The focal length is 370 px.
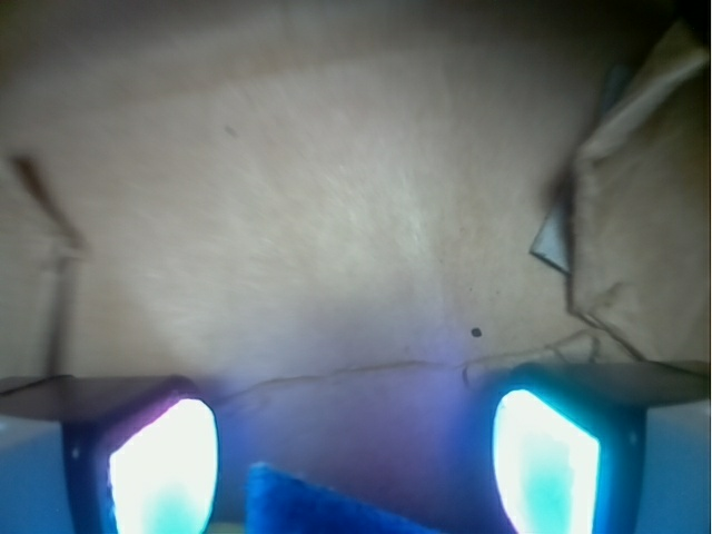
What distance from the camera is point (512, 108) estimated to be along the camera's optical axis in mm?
83

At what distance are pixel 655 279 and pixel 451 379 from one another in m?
0.05

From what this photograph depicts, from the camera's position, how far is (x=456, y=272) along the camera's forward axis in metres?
0.08

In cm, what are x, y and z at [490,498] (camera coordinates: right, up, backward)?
(3.1, -4.7, -7.2)

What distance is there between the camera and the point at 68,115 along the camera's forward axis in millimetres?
89

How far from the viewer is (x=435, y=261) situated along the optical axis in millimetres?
78

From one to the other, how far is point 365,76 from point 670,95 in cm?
7.6

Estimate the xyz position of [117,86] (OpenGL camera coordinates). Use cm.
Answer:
(-5.7, 4.8, -8.9)

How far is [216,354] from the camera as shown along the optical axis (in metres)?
0.08

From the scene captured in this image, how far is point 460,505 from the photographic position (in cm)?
7.2

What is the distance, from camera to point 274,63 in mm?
88

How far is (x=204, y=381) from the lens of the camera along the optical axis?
7.8cm

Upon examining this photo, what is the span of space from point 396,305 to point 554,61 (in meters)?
0.07

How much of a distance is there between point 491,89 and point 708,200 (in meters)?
0.06

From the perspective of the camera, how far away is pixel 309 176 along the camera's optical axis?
0.273 ft

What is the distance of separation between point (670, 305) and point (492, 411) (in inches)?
1.82

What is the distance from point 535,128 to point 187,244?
84mm

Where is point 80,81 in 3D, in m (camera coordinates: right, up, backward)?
(-0.068, 0.050, -0.090)
